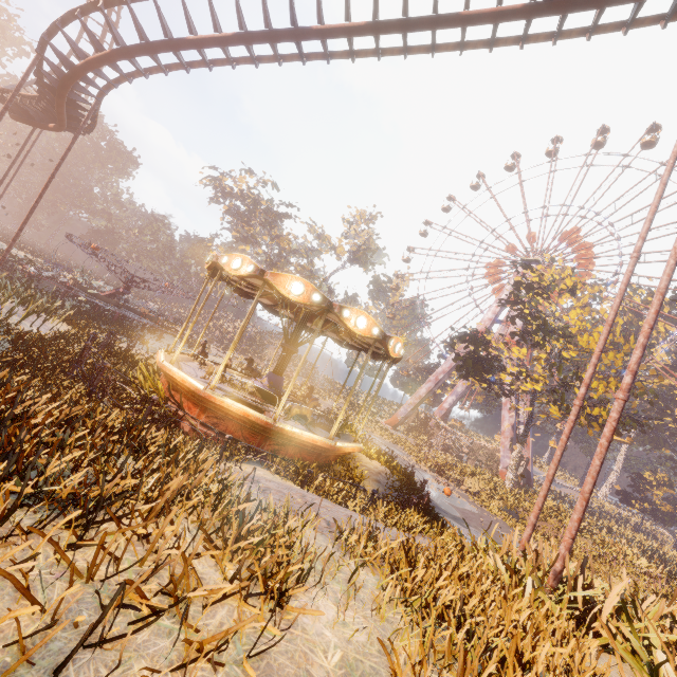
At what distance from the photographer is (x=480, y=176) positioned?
56875mm

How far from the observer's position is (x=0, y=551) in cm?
217

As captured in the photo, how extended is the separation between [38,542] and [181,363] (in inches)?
388

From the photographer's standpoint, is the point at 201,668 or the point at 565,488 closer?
the point at 201,668

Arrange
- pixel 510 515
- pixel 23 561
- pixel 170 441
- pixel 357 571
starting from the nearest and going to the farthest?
pixel 23 561 < pixel 357 571 < pixel 170 441 < pixel 510 515

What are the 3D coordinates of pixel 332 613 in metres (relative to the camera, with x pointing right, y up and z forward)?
(-0.05, -2.48, 3.06)

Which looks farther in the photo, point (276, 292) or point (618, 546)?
point (618, 546)

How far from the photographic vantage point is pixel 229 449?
8281 millimetres

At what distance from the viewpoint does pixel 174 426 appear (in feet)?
30.5

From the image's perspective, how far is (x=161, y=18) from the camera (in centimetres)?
1140

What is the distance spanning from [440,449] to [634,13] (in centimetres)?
3991

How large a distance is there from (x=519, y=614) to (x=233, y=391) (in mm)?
9012

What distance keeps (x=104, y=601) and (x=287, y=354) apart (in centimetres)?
1067

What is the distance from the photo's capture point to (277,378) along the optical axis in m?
12.5

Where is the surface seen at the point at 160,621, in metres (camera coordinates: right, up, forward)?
(-1.16, -1.84, 2.21)

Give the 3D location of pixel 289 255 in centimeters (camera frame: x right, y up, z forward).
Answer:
(-876, 1478, 6025)

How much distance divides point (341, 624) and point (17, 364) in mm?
9799

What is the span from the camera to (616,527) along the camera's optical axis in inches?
1531

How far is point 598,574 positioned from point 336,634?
67.3 feet

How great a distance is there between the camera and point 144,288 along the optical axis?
2722cm

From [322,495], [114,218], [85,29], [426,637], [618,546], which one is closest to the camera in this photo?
[426,637]

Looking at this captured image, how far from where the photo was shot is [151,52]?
39.0ft
